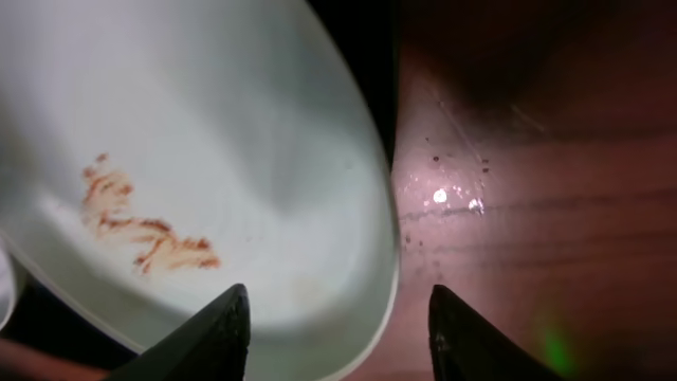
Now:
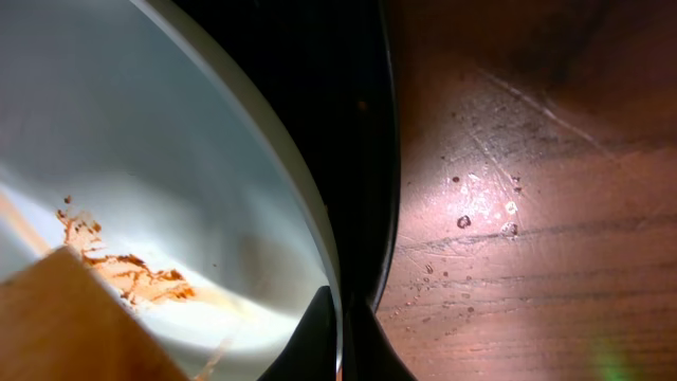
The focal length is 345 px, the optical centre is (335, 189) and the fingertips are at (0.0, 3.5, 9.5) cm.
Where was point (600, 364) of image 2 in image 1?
[540, 322]
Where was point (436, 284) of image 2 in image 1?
[412, 252]
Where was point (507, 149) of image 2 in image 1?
[480, 136]
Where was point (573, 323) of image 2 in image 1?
[521, 287]
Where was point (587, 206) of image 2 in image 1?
[538, 187]
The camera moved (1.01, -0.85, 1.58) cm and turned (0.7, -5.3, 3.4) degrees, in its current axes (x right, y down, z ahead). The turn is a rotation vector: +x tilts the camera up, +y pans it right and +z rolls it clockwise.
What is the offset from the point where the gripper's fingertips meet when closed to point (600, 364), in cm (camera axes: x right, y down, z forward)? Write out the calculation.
Same point in image 1: (540, 322)
Lens distortion: small
Corrected for the turn = (540, 322) rotated by (-0.7, 5.3, -3.4) degrees = (595, 321)
Shift in y = 321 - 364 = -43 px
Pixels from centre = 321 - 189 = 132 px
Depth = (focal length * move down - pixels from centre * move ahead) / shift = (345 * (-0.85) - 132 * 1.58) / (-43) = (-293.25 - 208.56) / (-43) = -501.81 / (-43) = 11.7 cm
Right of the camera = (x - centre x) * depth / focal length = (600 - 335) * 11.7 / 345 = 9.0 cm
Down from the camera = (y - centre y) * depth / focal length = (364 - 189) * 11.7 / 345 = 5.9 cm
Offset = (right, down, depth) - fingertips = (9.0, 5.9, 11.7) - (0.0, 3.5, 9.5) = (9.0, 2.4, 2.2) cm
Between the fingers? no
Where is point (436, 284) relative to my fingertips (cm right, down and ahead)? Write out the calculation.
Same point in image 1: (412, 252)
Lens distortion: small
Corrected for the turn = (412, 252) rotated by (-0.7, 5.3, -3.4) degrees = (450, 252)
Shift in y = 252 - 284 = -32 px
Pixels from centre = 252 - 189 = 63 px
Depth = (focal length * move down - pixels from centre * move ahead) / shift = (345 * (-0.85) - 63 * 1.58) / (-32) = (-293.25 - 99.54) / (-32) = -392.79 / (-32) = 12.3 cm
Right of the camera = (x - centre x) * depth / focal length = (436 - 335) * 12.3 / 345 = 3.6 cm
Down from the camera = (y - centre y) * depth / focal length = (284 - 189) * 12.3 / 345 = 3.4 cm
Offset = (right, down, depth) - fingertips = (3.6, 3.4, 12.3) - (0.0, 3.5, 9.5) = (3.6, -0.1, 2.8) cm
Between the fingers? no
